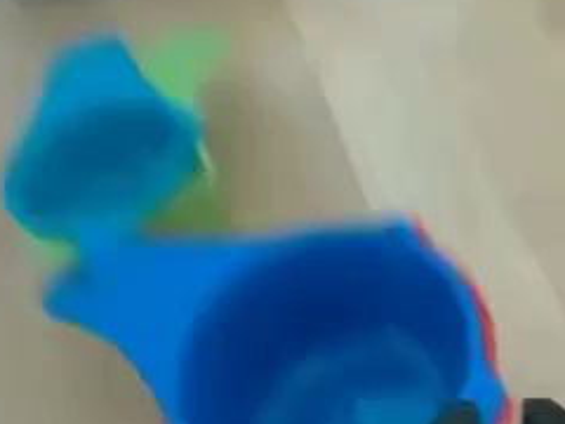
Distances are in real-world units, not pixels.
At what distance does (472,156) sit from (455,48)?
0.228ft

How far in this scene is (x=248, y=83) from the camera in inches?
14.24

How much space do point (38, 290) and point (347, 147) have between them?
0.13 metres

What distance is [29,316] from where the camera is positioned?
0.985 feet

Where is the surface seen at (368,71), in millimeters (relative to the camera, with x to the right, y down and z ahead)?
(39, -61, 345)

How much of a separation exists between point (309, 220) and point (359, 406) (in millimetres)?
101

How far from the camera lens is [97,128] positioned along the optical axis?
305 mm

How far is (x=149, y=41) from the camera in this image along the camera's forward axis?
0.41m

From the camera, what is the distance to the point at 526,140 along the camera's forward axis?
11.52 inches

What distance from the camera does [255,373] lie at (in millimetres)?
211

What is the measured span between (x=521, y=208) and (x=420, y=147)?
0.05m

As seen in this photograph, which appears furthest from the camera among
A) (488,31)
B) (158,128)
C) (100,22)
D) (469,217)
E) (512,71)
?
(100,22)

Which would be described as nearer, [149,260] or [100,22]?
[149,260]

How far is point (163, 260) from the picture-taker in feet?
0.74

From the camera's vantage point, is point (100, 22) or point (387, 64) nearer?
point (387, 64)

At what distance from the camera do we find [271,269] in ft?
0.69

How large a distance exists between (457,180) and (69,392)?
0.518 feet

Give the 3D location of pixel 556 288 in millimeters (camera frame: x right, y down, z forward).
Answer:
(92, 25, 243)

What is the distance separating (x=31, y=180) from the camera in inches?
11.42

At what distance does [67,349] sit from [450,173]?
15.4 centimetres

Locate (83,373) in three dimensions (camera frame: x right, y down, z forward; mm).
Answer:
(-67, 56, 275)

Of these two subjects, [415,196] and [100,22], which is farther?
[100,22]

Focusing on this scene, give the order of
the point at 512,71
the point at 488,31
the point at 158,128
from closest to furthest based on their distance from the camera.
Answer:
the point at 158,128, the point at 512,71, the point at 488,31
